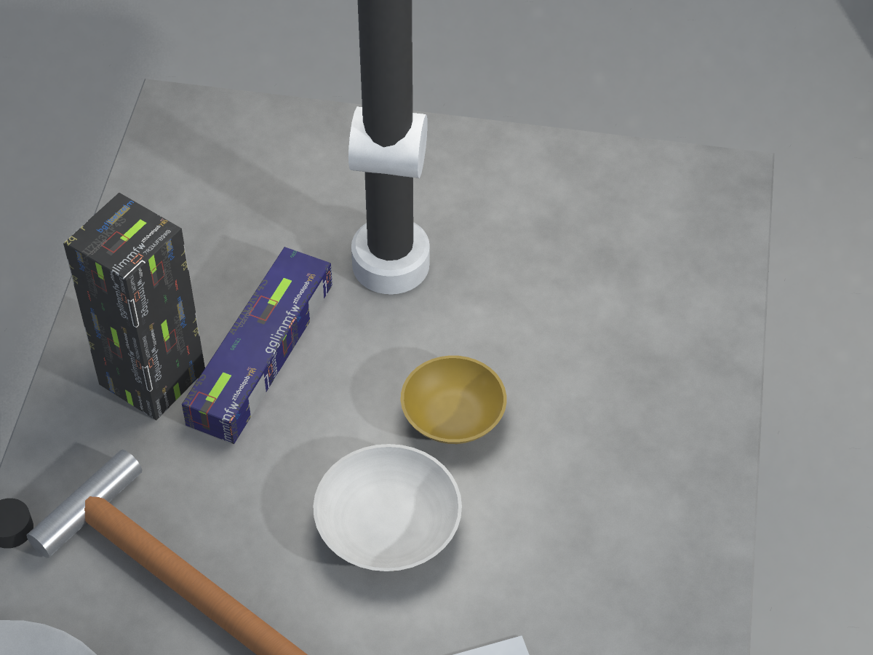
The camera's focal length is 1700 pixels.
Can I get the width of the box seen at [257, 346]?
Width-wise, the box seen at [257, 346] comes in at 0.06 m.
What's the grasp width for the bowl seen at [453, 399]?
The physical width of the bowl seen at [453, 399] comes out to 0.09 m.
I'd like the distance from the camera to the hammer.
By my estimate, the hammer is 1.42 m from the camera.
